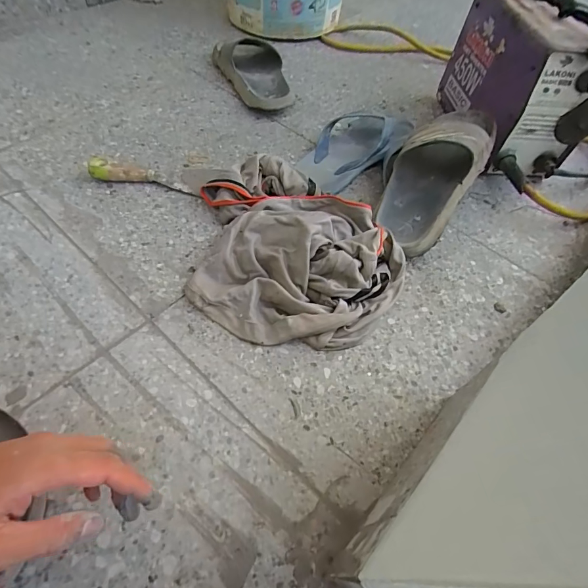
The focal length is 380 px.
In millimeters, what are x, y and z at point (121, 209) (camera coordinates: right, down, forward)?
(-238, -116, 519)

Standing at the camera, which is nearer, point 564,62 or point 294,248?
point 294,248

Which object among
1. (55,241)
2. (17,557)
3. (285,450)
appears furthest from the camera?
(55,241)

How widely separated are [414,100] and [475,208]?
31.3 cm

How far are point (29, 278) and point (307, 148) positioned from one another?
44.9 cm

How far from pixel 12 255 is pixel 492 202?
2.234ft

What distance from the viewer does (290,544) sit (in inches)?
12.56

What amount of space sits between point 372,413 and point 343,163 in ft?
1.27

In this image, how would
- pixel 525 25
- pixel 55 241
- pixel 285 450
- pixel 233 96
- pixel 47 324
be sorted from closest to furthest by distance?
pixel 285 450, pixel 47 324, pixel 55 241, pixel 525 25, pixel 233 96

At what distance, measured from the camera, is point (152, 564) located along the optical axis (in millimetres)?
300

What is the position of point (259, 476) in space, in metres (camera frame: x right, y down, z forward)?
(-0.031, 0.164, 0.346)

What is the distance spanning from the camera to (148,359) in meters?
0.40

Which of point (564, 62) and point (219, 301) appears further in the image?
point (564, 62)

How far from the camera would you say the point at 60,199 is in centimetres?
52.1

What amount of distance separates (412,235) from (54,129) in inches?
23.18

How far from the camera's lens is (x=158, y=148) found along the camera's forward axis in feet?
1.98

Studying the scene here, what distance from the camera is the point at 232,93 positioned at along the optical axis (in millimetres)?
725

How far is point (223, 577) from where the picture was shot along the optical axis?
302 mm

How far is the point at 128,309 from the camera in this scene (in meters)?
0.43

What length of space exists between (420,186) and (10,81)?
2.484 feet

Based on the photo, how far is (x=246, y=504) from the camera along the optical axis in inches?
13.07

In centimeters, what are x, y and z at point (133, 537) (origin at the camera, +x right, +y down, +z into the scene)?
(-13.0, 19.7, 30.9)

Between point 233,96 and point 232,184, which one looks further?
point 233,96
